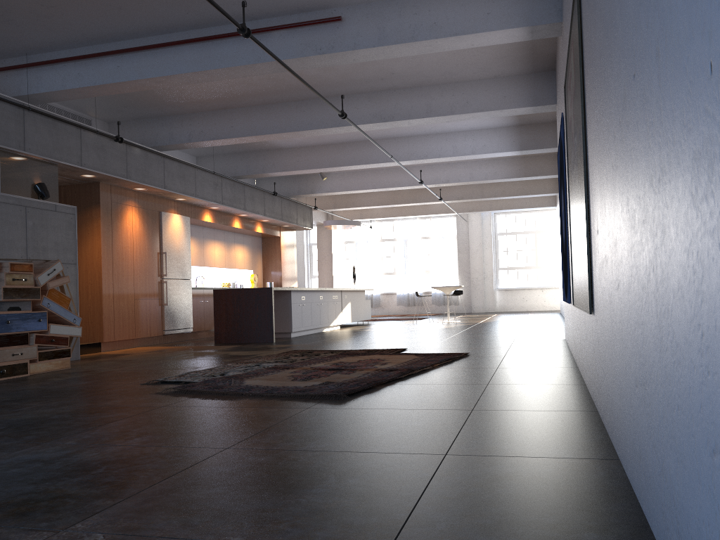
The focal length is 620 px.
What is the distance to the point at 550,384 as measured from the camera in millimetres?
4880

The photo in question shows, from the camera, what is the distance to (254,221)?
1525cm

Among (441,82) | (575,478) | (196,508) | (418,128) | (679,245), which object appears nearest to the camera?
(679,245)

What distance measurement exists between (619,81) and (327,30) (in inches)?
213

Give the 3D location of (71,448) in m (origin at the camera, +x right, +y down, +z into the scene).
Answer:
(-1.63, 0.86, 3.22)

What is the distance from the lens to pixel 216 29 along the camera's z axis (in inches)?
288

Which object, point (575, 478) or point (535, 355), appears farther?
point (535, 355)

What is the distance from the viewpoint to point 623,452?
2.53 metres

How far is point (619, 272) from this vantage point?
8.01 feet

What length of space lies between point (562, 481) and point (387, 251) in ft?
73.3

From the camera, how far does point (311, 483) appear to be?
2476 millimetres

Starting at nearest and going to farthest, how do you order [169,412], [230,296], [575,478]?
[575,478], [169,412], [230,296]

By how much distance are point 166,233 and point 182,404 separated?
7744 millimetres

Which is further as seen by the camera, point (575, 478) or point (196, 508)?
point (575, 478)

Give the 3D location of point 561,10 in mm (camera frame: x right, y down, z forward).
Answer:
(1781, -2788, 6350)

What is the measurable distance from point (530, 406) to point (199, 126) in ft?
27.9

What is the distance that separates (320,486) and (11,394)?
4210 millimetres

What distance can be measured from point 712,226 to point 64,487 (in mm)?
2550

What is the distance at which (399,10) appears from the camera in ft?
22.2

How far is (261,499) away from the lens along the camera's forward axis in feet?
7.54

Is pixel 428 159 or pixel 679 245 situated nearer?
pixel 679 245

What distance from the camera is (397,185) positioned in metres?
15.7

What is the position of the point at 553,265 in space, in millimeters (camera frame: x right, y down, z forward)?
(6229, -678, 23200)
